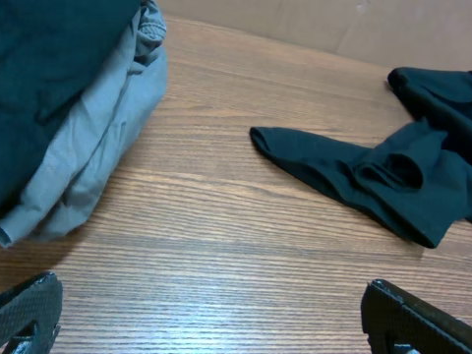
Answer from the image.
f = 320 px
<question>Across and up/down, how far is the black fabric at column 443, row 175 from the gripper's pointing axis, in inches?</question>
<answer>10.6 inches to the right, 3.5 inches down</answer>
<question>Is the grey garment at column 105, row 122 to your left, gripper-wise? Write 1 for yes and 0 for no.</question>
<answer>1</answer>
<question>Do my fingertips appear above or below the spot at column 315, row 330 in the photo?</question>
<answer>above</answer>
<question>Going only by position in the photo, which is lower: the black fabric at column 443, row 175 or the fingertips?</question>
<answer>the fingertips</answer>
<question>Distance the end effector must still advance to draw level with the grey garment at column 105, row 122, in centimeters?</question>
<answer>roughly 11.8 centimeters</answer>
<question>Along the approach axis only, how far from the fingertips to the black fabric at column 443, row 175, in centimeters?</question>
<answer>roughly 26.6 centimeters</answer>
